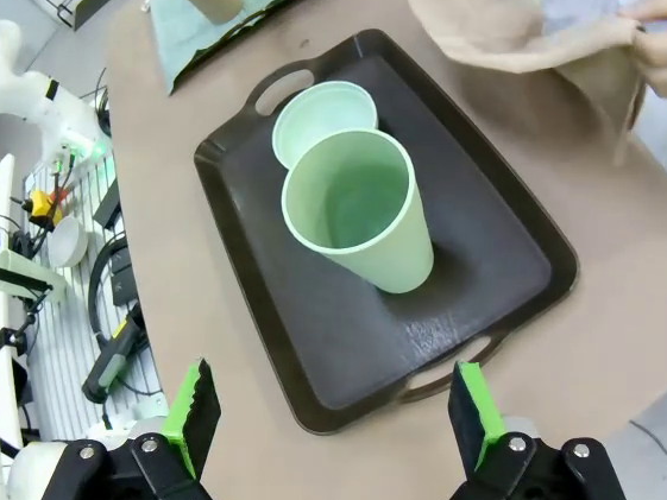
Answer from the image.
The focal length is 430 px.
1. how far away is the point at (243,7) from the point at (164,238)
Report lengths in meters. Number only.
0.402
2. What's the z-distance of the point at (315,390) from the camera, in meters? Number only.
0.398
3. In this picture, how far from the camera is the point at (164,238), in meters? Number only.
0.537
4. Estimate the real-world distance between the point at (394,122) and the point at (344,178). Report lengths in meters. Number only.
0.168
